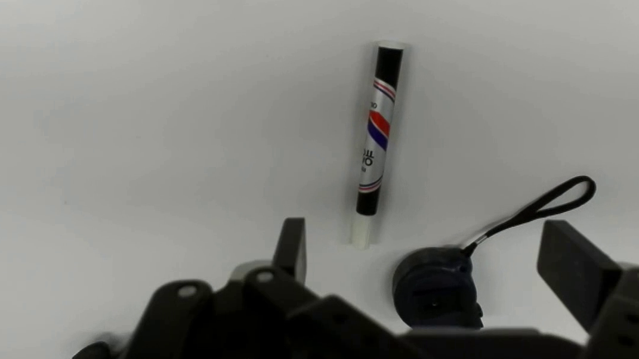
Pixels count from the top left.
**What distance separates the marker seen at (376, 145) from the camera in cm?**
29.0 centimetres

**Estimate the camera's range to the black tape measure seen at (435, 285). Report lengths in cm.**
30.8 centimetres

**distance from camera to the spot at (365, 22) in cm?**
27.9 centimetres

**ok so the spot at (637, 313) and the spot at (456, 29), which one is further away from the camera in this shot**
the spot at (456, 29)

